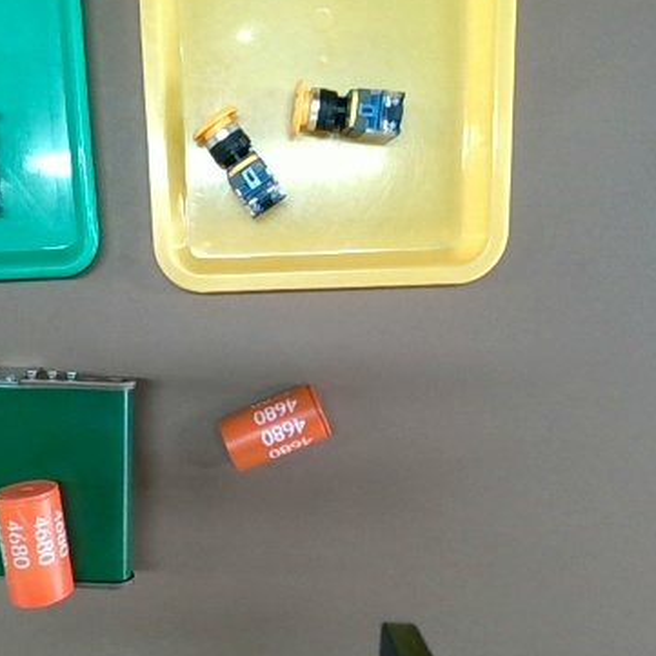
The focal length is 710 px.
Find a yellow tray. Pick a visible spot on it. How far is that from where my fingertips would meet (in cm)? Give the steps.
Where the fingertips would meet: pixel (180, 640), depth ≈ 16.4 cm
Yellow tray: pixel (244, 22), depth ≈ 52.0 cm
Forward = object depth − fingertip depth = 52.0 − 16.4 = 35.6 cm
Right of the fingertips ≈ 2.4 cm
Down from the fingertips ≈ -32.9 cm
Total distance = √(forward² + right² + down²) = √(35.6² + 2.4² + (-32.9)²) = 48.5 cm
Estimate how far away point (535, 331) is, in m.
0.557
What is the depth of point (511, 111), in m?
0.510
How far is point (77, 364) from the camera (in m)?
0.572
